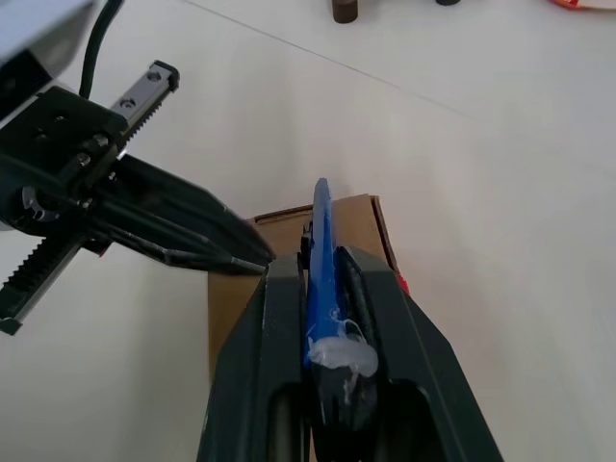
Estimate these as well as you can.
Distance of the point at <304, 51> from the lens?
roughly 35.3 cm
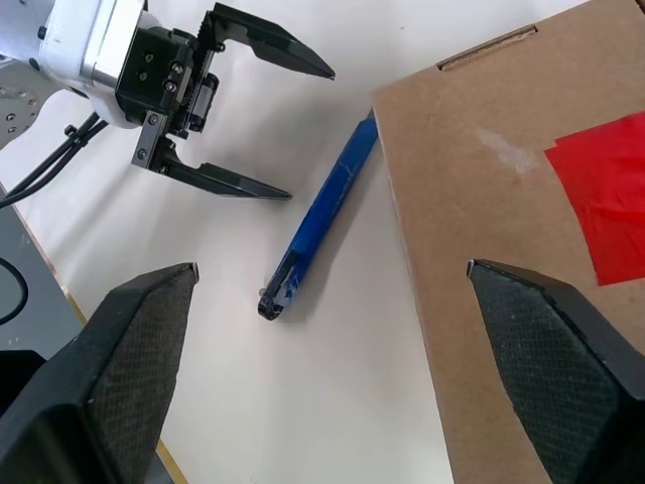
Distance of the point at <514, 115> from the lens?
roughly 13.1 cm
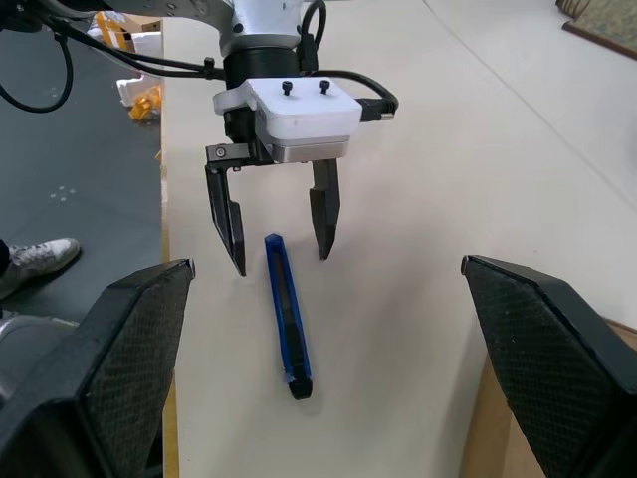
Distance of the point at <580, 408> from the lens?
roughly 6.1 cm
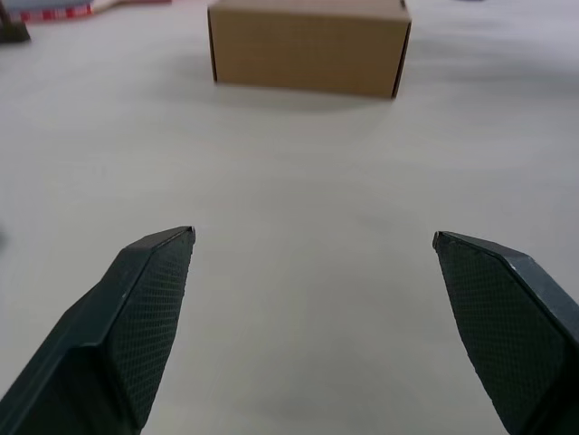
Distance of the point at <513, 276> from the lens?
roughly 6.9 cm
